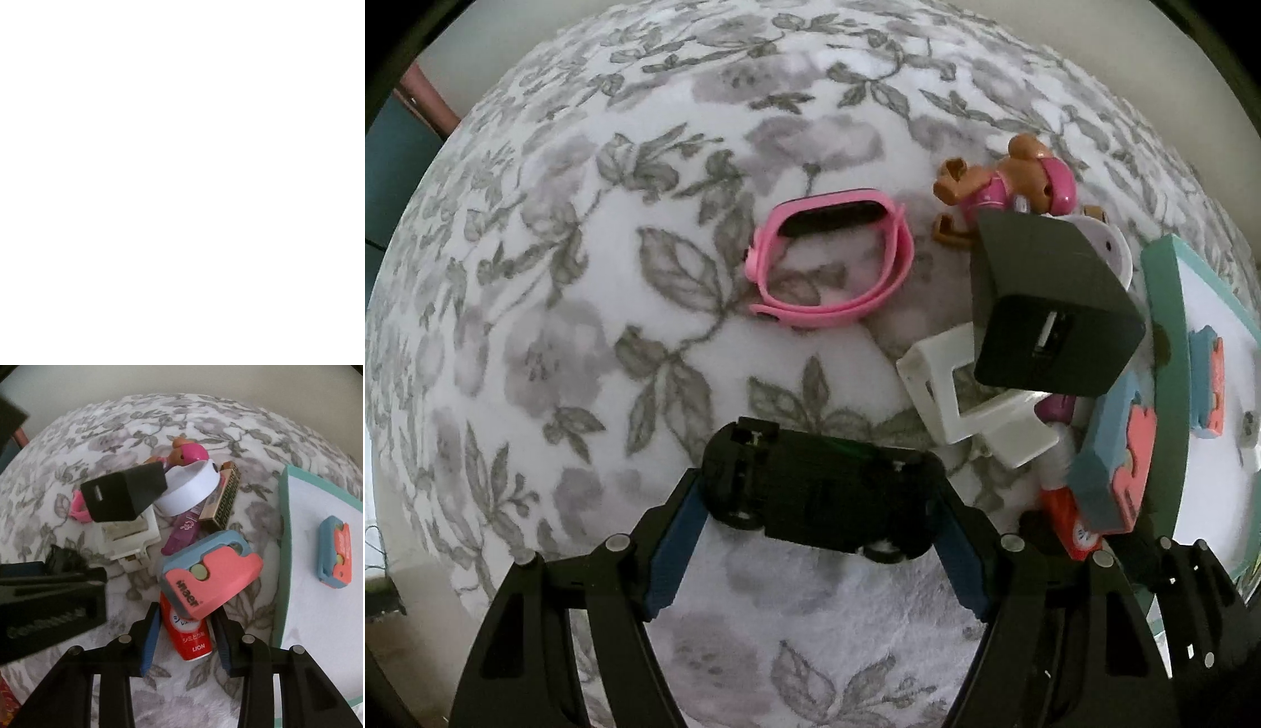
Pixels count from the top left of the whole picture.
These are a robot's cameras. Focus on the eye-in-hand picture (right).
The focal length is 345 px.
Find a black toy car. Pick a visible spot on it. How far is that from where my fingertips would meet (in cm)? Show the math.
Where the fingertips would meet: at (810, 474), depth ≈ 13.1 cm
Black toy car: at (821, 496), depth ≈ 10.0 cm
Ahead = object depth - fingertip depth = 10.0 - 13.1 = -3.1 cm
Right of the fingertips ≈ 0.3 cm
Down from the fingertips ≈ -0.2 cm
Total distance = √(ahead² + right² + down²) = √((-3.1)² + 0.3² + (-0.2)²) = 3.1 cm
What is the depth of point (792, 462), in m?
0.105
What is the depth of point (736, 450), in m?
0.110
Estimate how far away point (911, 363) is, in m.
0.116
